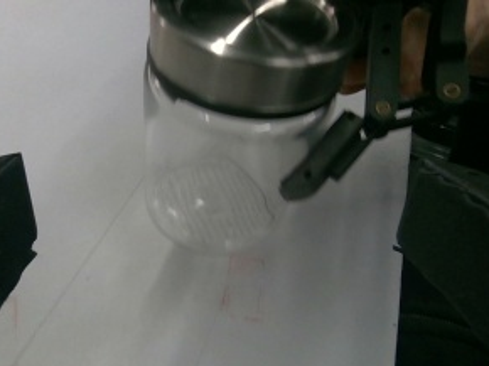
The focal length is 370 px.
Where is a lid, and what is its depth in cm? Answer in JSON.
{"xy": [250, 56], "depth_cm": 9.8}
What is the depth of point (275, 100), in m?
0.11
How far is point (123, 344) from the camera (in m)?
0.21
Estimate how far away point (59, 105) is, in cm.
33.9
